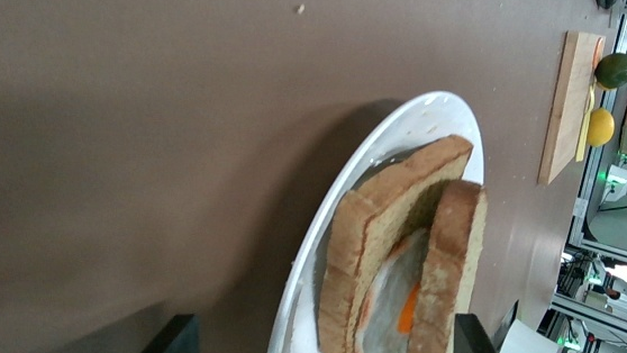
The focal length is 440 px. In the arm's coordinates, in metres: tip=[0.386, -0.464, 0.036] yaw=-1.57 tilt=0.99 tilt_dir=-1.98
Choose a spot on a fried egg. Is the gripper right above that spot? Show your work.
Fried egg: pixel (385, 309)
Going straight down, the gripper lands at: (249, 281)
Error right in the image ~ 0.059 m
Error up in the image ~ -0.044 m
Image right, in the arm's axes = (cos(yaw), sin(yaw)) = (cos(-1.57), sin(-1.57)) = (0.001, -1.000)
Image up, in the arm's axes = (-sin(yaw), cos(yaw)) = (1.000, 0.001)
Move = error right * image right + error up * image up = 0.059 * (0.001, -1.000) + (-0.044) * (1.000, 0.001) = (-0.044, -0.059) m
Target = tip + move = (0.386, -0.464) + (-0.044, -0.059) = (0.342, -0.523) m
Length of the move = sqrt((-0.044)**2 + (-0.059)**2) = 0.074 m
Lined up (within 0.02 m)? 0.074 >= 0.02, so no
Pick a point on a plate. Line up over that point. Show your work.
Plate: pixel (300, 335)
Going straight down, the gripper lands at: (249, 281)
Error right in the image ~ 0.020 m
Error up in the image ~ -0.044 m
Image right, in the arm's axes = (cos(yaw), sin(yaw)) = (cos(-1.57), sin(-1.57)) = (0.001, -1.000)
Image up, in the arm's axes = (-sin(yaw), cos(yaw)) = (1.000, 0.001)
Move = error right * image right + error up * image up = 0.020 * (0.001, -1.000) + (-0.044) * (1.000, 0.001) = (-0.044, -0.020) m
Target = tip + move = (0.386, -0.464) + (-0.044, -0.020) = (0.342, -0.484) m
Length of the move = sqrt((-0.044)**2 + (-0.020)**2) = 0.048 m
Lined up to begin with (within 0.02 m)? 0.048 >= 0.02, so no
